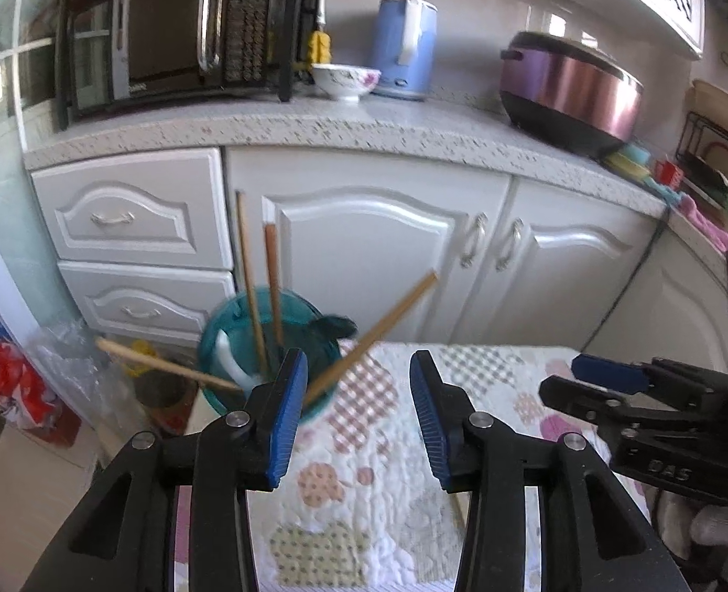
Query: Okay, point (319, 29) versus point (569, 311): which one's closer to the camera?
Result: point (319, 29)
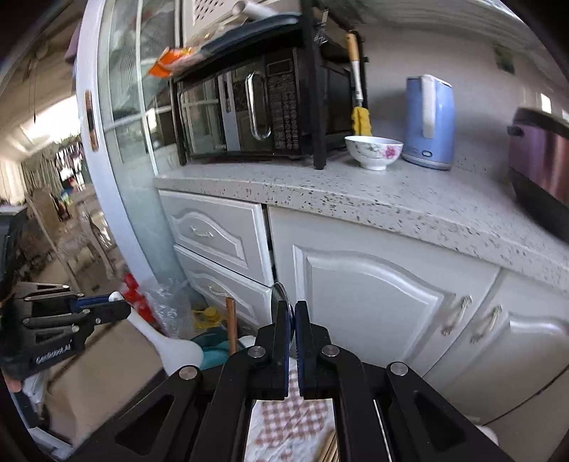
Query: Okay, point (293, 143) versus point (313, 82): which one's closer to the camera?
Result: point (313, 82)
